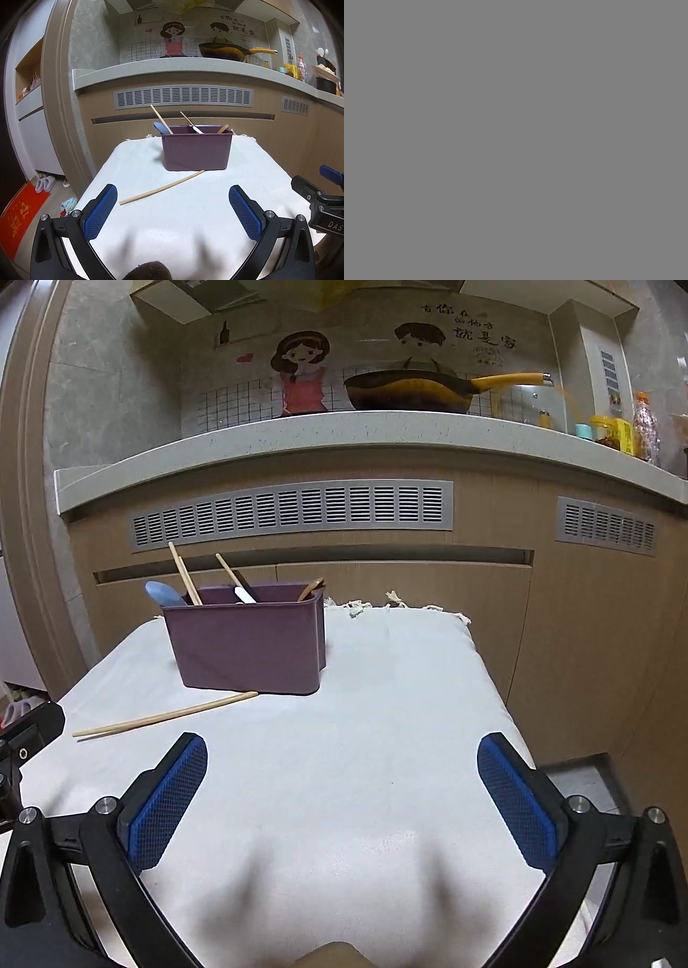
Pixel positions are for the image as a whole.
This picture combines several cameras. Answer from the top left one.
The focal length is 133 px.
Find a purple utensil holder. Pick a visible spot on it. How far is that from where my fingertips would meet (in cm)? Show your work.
Where the fingertips would meet: at (172, 180), depth ≈ 13.1 cm
Purple utensil holder: at (196, 150), depth ≈ 33.0 cm
Ahead = object depth - fingertip depth = 33.0 - 13.1 = 19.9 cm
Right of the fingertips ≈ 6.1 cm
Down from the fingertips ≈ -2.1 cm
Distance = sqrt(ahead^2 + right^2 + down^2) = sqrt(19.9^2 + 6.1^2 + (-2.1)^2) = 20.9 cm
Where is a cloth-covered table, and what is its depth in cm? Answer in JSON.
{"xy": [193, 215], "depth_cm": 22.5}
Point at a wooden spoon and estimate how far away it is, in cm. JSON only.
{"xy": [223, 128], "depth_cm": 35.1}
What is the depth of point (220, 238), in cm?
17.3
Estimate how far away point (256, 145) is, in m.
0.466
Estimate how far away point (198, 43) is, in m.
0.800
